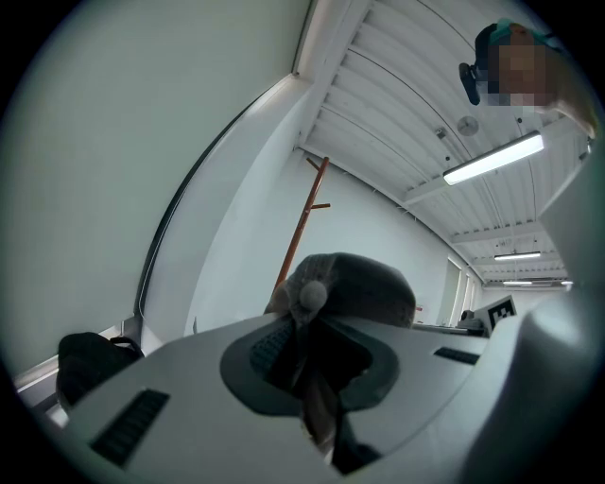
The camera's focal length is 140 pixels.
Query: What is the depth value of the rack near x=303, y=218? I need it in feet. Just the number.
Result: 2.0
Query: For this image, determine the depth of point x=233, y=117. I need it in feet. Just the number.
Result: 1.8
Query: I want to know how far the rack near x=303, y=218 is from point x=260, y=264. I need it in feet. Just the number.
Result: 3.4
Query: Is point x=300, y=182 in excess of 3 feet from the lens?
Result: Yes.
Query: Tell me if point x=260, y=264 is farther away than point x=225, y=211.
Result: Yes.
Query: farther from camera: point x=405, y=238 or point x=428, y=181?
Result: point x=405, y=238
